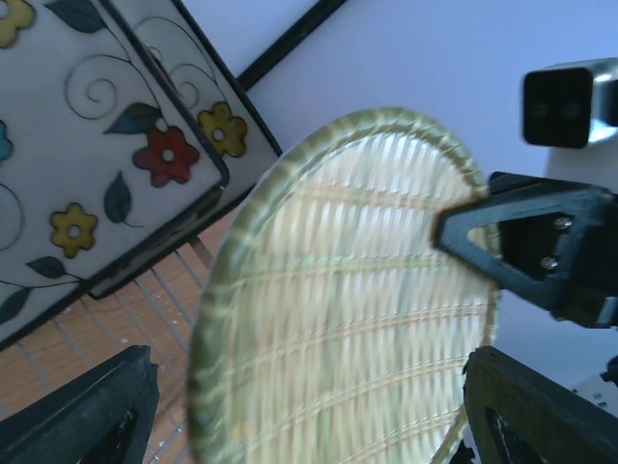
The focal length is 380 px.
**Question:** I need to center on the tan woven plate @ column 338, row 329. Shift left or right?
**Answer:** Right, I think.

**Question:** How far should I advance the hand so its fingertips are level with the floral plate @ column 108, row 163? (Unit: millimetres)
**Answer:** Around 177 millimetres to go.

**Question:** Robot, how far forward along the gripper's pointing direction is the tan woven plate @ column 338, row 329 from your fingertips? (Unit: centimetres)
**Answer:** The tan woven plate @ column 338, row 329: 5.1 centimetres.

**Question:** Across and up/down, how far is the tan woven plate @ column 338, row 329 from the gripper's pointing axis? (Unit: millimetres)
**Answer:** It's 11 millimetres right and 28 millimetres down in the gripper's frame.

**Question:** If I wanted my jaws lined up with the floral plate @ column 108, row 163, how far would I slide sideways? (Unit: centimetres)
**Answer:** Estimate: 13.7 centimetres left.

